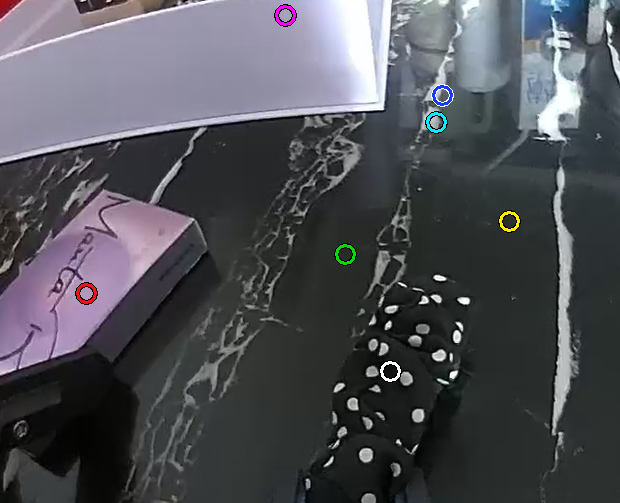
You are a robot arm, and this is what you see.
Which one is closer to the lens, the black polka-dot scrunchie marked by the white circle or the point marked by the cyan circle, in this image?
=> black polka-dot scrunchie marked by the white circle
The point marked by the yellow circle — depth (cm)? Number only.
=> 17.6
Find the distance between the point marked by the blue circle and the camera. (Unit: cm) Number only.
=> 23.3
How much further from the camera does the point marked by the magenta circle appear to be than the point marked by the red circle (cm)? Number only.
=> 3.8
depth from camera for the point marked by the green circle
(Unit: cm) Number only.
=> 17.9
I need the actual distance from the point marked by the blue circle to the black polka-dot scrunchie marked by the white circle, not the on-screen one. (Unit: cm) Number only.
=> 15.1
